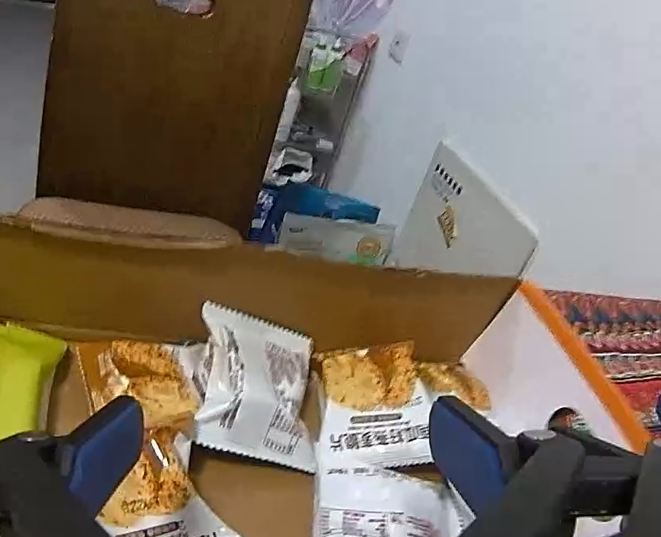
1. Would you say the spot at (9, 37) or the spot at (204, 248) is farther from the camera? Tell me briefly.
the spot at (9, 37)
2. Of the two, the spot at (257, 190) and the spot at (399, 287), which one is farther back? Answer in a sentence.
The farther one is the spot at (257, 190).
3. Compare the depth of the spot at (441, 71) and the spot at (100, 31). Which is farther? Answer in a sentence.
The spot at (441, 71) lies farther out.
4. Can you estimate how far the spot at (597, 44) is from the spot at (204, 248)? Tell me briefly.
36.4 inches
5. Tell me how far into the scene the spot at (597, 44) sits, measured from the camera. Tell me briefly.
Roughly 36.2 inches.
